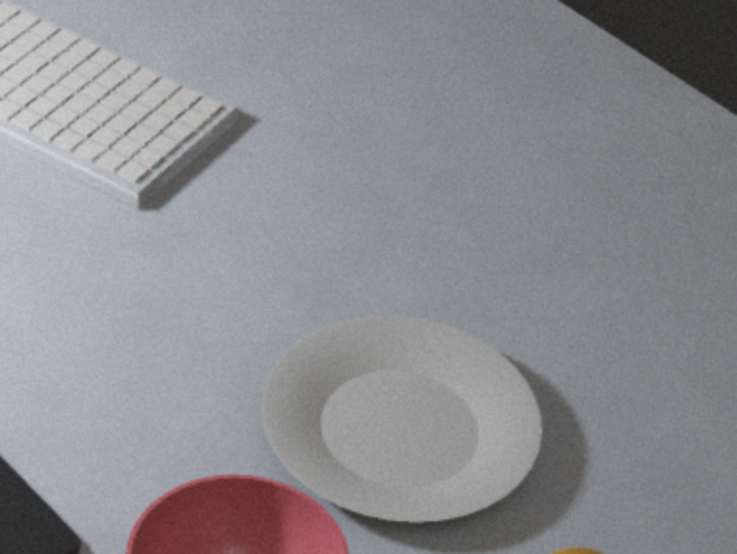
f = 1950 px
How far is the keyboard @ 29,82 from where the picture was taken? Give it in metres.
~1.48 m
What's the distance from my viewpoint to the plate @ 402,417? Give it in metres.
~1.28 m
What depth would a depth sensor at the camera report for pixel 438,375? Give it in metres.
~1.31 m
